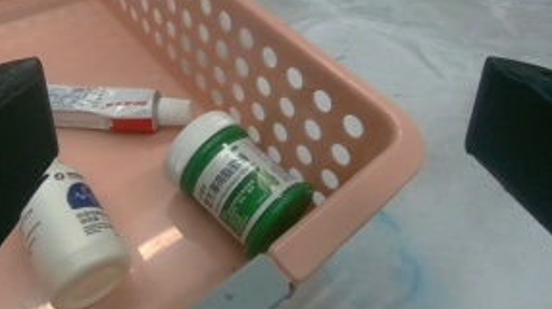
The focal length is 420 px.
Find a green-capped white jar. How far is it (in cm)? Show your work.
Pixel: (241, 185)
Edges: (206, 210), (263, 152)
Apparent size = sqrt((263 - 206)^2 + (210 - 152)^2) = 81 px
True size: about 3.3 cm
Depth = focal length * true size / apparent size = 420 * 3.3 / 81 = 17.1 cm
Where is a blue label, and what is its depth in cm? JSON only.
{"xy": [74, 237], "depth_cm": 14.9}
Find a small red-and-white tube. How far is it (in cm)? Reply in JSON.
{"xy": [106, 106], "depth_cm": 21.2}
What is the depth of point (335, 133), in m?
0.155
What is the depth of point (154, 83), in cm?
24.9
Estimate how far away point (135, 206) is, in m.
0.193
